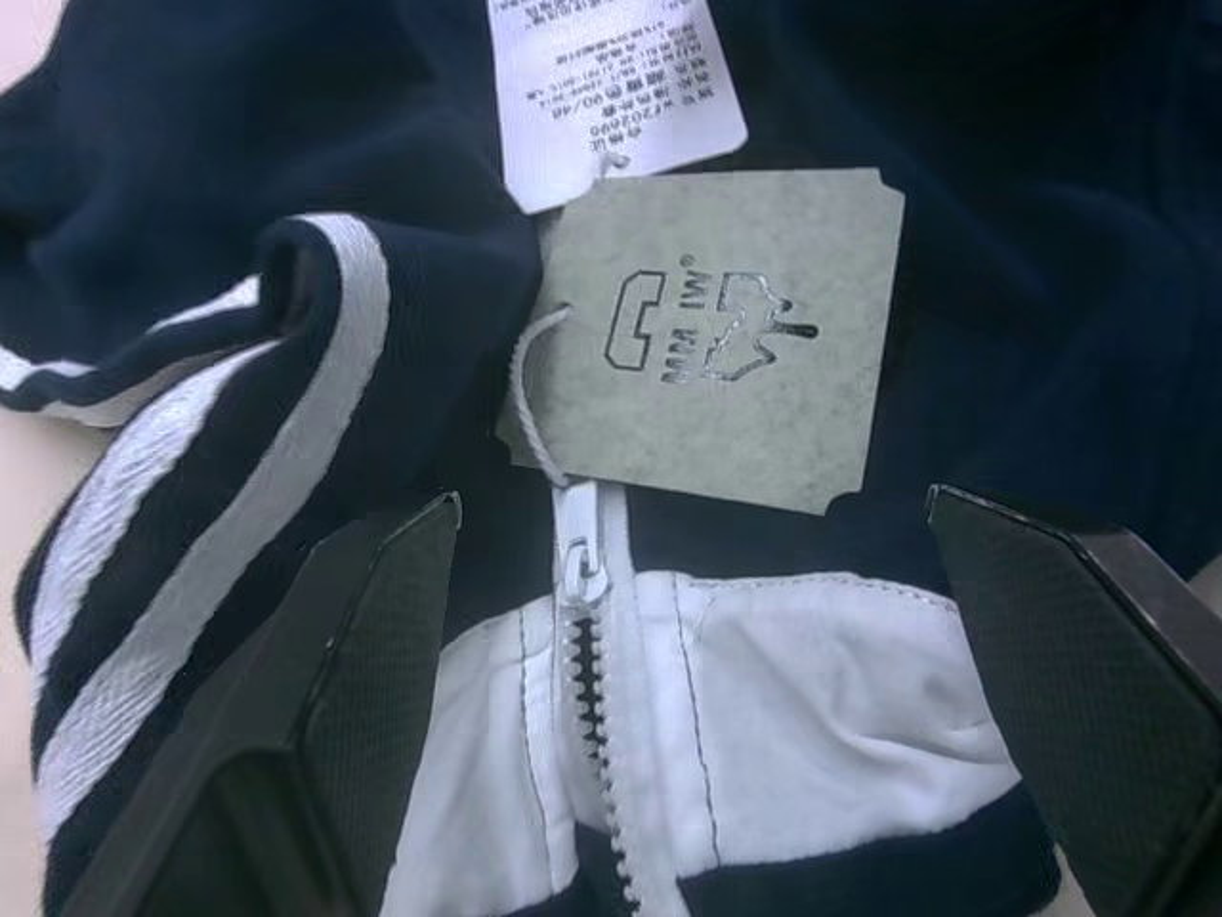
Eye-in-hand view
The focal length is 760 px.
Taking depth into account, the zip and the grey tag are 0.071 m apart.
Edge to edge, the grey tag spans 0.063 m.
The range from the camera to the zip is 0.114 m.
